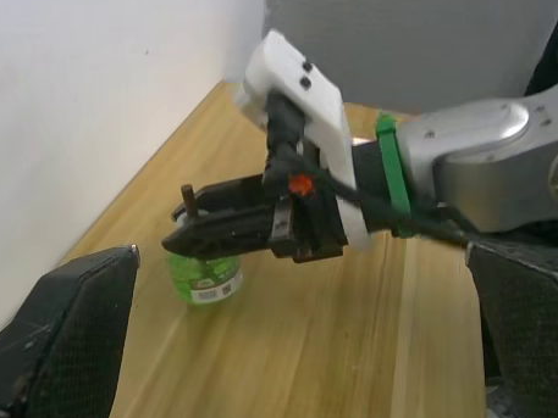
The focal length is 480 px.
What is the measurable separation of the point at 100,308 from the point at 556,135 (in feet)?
0.662

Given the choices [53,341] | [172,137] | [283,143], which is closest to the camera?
[53,341]

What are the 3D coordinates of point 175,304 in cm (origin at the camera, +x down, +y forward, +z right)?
(6.1, 30.9, -6.8)

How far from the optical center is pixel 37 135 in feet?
0.971

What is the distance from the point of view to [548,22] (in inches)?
26.20

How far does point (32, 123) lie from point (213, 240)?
0.445 feet

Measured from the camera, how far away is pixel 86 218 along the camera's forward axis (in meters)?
0.365

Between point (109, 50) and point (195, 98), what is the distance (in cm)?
17.9

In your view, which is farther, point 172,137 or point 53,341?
point 172,137

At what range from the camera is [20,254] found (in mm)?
301

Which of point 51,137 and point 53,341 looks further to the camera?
point 51,137

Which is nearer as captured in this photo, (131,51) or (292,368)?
(292,368)

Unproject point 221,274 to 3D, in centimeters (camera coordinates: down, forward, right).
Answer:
(4.1, 29.8, -3.6)

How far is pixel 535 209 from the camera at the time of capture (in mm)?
228

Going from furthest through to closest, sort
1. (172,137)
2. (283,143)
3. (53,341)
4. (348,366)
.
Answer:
1. (172,137)
2. (348,366)
3. (283,143)
4. (53,341)

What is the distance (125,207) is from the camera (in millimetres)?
383

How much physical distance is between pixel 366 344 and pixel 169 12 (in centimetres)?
33.1

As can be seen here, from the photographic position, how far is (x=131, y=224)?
1.206 ft

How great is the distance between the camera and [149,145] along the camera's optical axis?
445 millimetres

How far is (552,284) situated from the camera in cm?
7.7

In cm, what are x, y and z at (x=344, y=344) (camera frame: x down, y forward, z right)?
(8.2, 29.4, 3.9)

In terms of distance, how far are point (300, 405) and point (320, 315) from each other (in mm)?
64

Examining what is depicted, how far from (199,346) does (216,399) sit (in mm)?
36
